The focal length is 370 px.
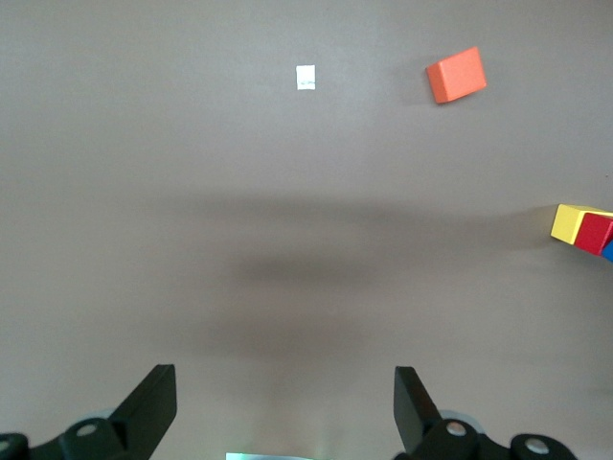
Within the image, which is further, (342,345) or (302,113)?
(342,345)

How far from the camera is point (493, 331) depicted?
600mm

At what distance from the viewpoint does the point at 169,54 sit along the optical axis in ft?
1.58

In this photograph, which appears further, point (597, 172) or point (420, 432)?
point (597, 172)

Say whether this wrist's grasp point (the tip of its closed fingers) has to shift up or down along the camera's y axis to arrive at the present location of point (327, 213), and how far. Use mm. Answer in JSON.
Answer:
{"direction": "up", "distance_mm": 93}

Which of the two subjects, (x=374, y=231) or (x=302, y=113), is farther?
(x=374, y=231)

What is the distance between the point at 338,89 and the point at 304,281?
282 millimetres

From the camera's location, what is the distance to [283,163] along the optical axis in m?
0.52

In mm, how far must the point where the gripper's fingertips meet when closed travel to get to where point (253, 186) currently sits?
397

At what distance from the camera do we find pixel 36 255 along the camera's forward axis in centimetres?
56.1

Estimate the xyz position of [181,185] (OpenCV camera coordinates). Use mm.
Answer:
(-184, -70, 532)

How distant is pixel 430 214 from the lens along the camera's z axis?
1.789 feet

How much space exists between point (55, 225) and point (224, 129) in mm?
295

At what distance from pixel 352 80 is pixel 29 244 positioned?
1.752 feet

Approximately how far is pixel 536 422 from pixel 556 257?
309 millimetres

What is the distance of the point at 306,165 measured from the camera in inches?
20.66

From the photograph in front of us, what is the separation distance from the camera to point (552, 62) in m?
0.49

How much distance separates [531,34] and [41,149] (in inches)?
26.76

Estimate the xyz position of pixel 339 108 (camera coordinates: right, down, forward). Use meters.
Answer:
(0.041, -0.170, 0.503)

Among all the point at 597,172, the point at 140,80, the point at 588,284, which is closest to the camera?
the point at 140,80

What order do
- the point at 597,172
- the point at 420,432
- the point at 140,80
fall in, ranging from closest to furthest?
the point at 420,432 < the point at 140,80 < the point at 597,172

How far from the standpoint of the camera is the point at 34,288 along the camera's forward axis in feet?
1.89

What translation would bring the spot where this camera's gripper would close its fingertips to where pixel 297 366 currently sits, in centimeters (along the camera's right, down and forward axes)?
(-1.0, 15.9, 45.5)

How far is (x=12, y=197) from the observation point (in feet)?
1.76

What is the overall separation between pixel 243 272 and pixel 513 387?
1.636 feet

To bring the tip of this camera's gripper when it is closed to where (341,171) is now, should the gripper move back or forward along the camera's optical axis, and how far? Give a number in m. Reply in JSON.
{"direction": "forward", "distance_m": 0.363}

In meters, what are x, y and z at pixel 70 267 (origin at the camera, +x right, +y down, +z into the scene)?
(-0.368, 0.052, 0.567)
